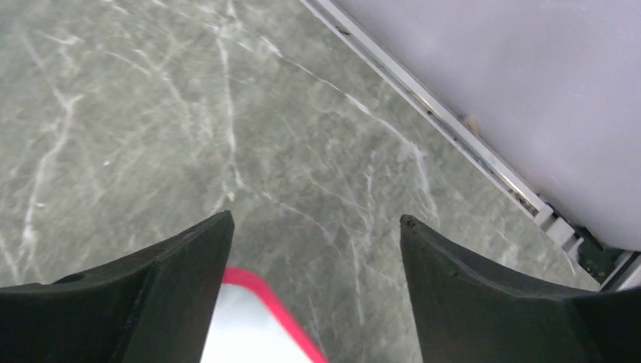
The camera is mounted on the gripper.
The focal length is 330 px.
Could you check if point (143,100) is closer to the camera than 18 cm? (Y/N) N
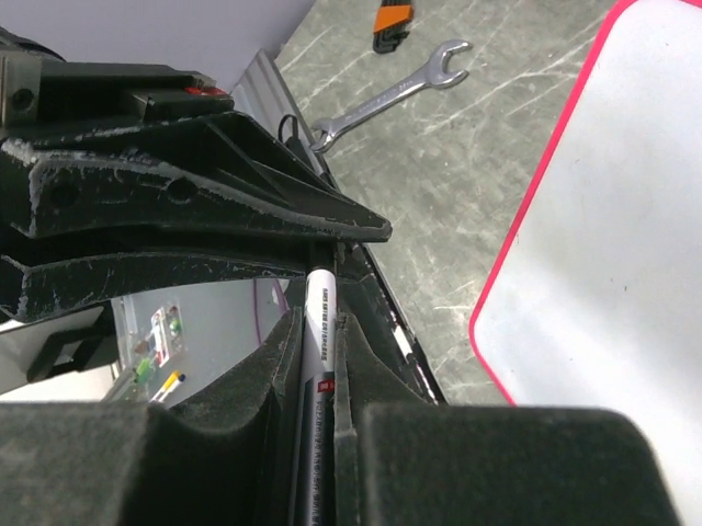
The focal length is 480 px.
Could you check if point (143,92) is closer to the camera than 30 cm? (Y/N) Y
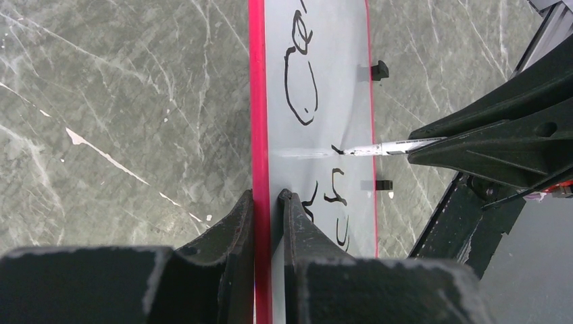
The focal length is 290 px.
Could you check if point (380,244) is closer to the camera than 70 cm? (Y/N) Y
